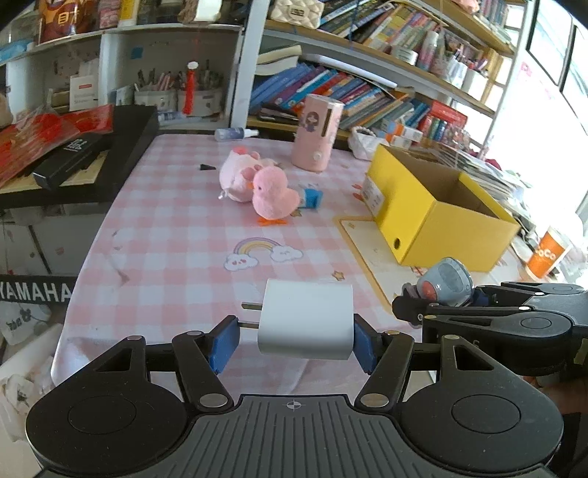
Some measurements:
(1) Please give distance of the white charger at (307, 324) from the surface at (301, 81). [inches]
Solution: Best guess: 30.5 inches.
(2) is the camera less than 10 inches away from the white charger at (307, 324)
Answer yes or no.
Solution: Yes
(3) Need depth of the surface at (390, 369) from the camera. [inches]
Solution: The camera is 2.9 inches from the surface at (390, 369).
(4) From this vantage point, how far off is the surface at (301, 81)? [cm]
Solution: 68.9 centimetres.
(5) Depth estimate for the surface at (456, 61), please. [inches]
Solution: Around 23.9 inches.
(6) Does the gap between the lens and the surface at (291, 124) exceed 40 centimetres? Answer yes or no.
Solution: Yes
